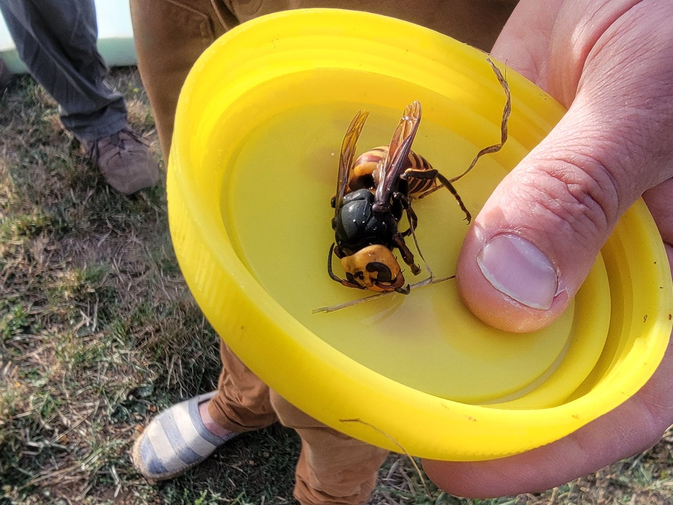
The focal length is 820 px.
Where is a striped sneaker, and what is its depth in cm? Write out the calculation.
Location: (175, 441)
Edge pixels: (136, 469), (216, 391)
Size in the image = √((216 − 136)² + (469 − 391)²) = 112 px
Physical size ≈ 15.2 cm
Depth = focal length × physical size / size in the image = 820 × 15.2 / 112 = 111.3 cm
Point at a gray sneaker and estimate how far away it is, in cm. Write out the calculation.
Location: (124, 161)
Edge pixels: (86, 142), (155, 184)
Size in the image = √((155 − 86)² + (184 − 142)²) = 81 px
Physical size ≈ 13.8 cm
Depth = focal length × physical size / size in the image = 820 × 13.8 / 81 = 139.7 cm
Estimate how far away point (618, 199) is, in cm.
71.2
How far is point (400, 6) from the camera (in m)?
0.918
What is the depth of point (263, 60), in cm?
79.9
